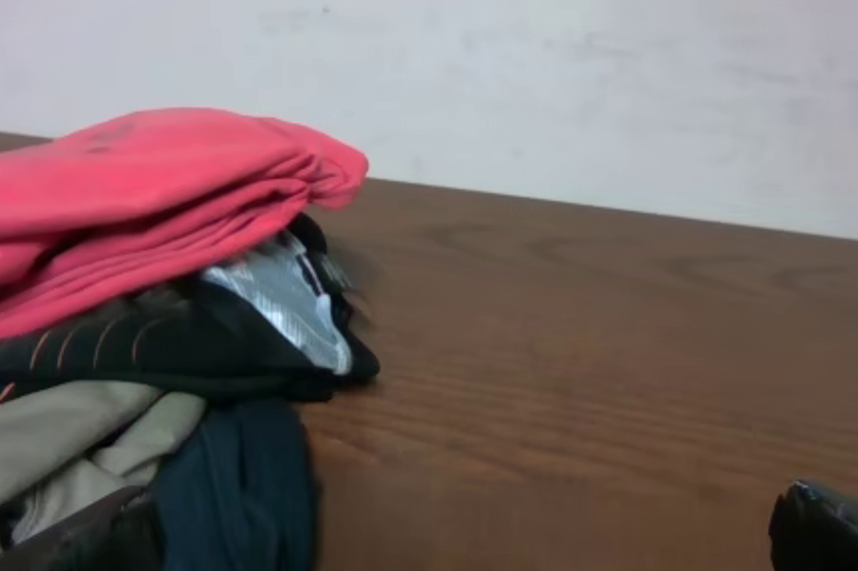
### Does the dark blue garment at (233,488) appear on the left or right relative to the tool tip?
left

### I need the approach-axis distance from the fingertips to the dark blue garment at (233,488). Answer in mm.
119

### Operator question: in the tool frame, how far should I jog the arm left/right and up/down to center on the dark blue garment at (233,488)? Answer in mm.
left 91; down 106

